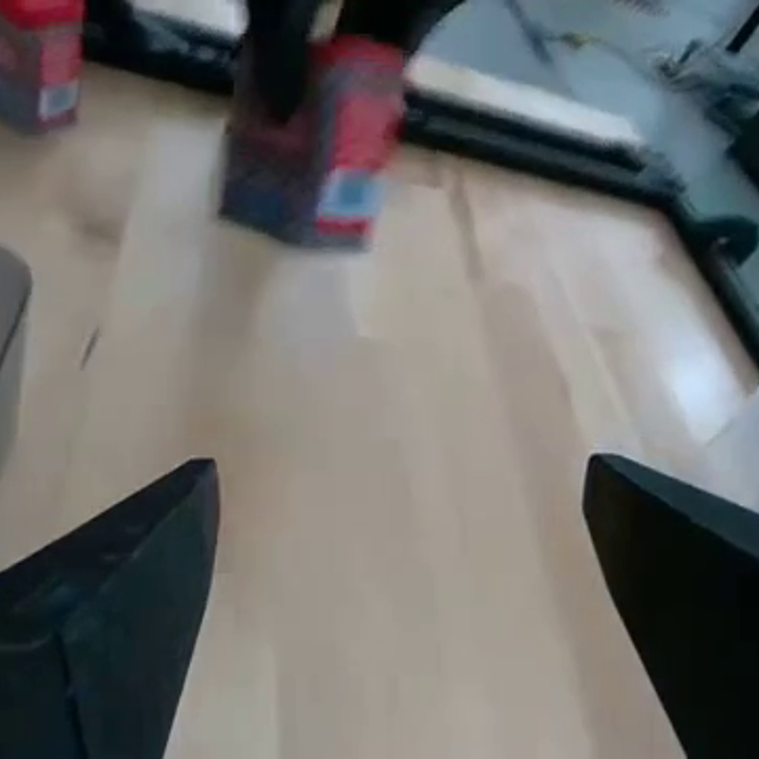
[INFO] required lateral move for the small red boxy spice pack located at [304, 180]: left
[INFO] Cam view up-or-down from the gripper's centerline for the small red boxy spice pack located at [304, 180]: up
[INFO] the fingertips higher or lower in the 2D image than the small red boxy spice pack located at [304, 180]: lower
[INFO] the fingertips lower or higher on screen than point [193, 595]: higher
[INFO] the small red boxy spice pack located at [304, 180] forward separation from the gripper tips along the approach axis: 7.5 inches
